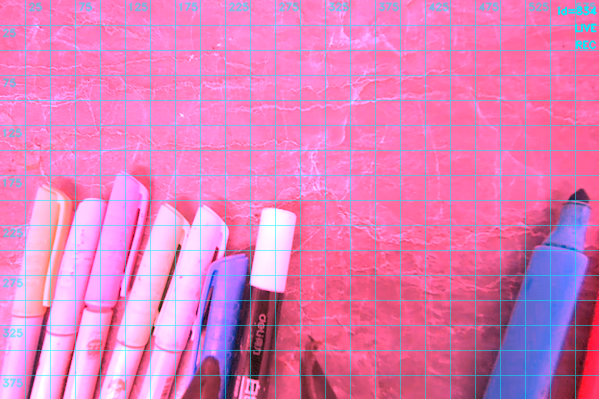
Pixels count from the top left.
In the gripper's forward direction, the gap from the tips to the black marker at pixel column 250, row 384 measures 1 cm.
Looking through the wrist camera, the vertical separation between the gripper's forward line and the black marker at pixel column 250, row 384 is 2 cm down.
